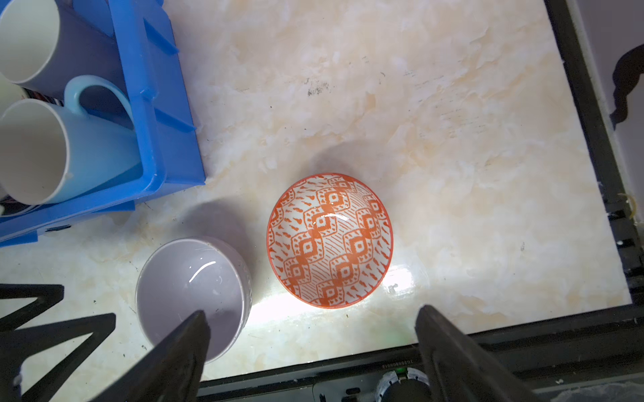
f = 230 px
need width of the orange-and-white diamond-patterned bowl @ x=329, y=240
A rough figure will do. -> 12 centimetres
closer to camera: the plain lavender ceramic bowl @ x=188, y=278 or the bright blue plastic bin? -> the bright blue plastic bin
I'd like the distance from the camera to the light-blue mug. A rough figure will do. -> 21 centimetres
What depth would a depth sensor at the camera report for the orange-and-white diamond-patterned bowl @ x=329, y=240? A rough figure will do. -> 26 centimetres
